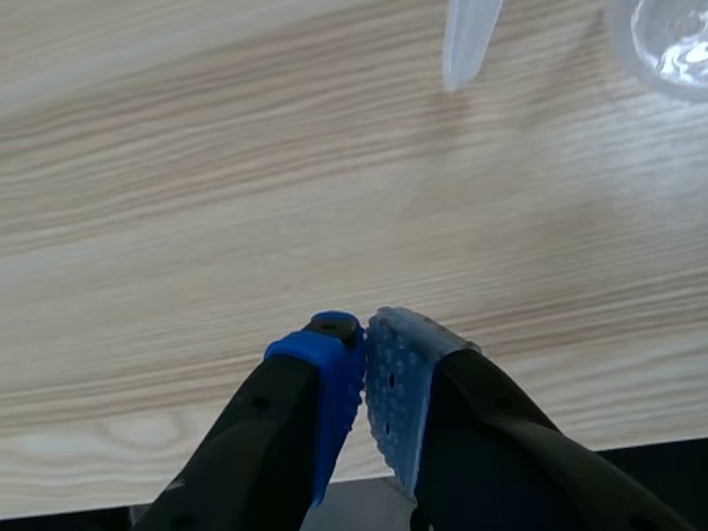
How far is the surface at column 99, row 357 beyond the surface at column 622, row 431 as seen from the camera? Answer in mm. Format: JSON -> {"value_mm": 54}
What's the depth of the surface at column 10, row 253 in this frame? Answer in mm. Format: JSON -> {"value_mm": 290}
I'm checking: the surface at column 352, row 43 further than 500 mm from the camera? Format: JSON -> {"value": false}
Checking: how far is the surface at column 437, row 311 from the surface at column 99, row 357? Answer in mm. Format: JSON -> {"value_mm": 148}
